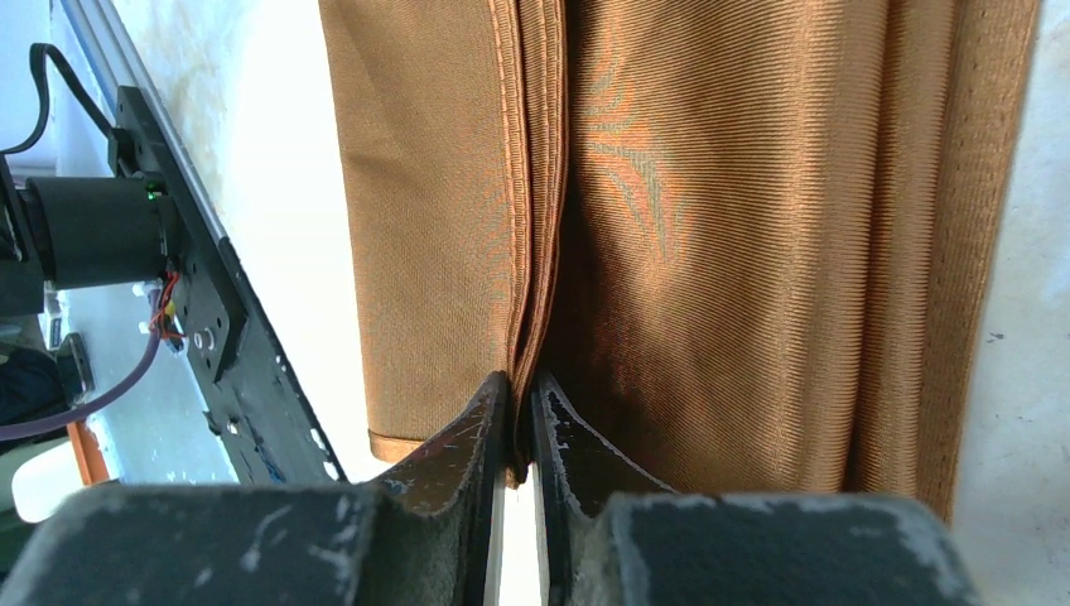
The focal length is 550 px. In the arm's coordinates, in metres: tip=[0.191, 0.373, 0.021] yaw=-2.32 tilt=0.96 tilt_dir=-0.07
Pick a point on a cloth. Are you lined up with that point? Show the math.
Cloth: at (674, 188)
Where the gripper would land if lowered vertically: (532, 378)
Offset right in the image ≈ 0.043 m
Offset up in the image ≈ 0.051 m
Image right, in the arm's axes = (cos(yaw), sin(yaw)) = (cos(-2.32), sin(-2.32)) = (-0.681, -0.732)
Image up, in the arm's axes = (-sin(yaw), cos(yaw)) = (0.732, -0.681)
Move = offset right * image right + offset up * image up = 0.043 * (-0.681, -0.732) + 0.051 * (0.732, -0.681) = (0.008, -0.066) m
Goal = tip + move = (0.191, 0.373) + (0.008, -0.066) = (0.199, 0.307) m
Length of the move = sqrt(0.008^2 + (-0.066)^2) = 0.066 m
Lined up (within 0.02 m)? 0.066 >= 0.02, so no
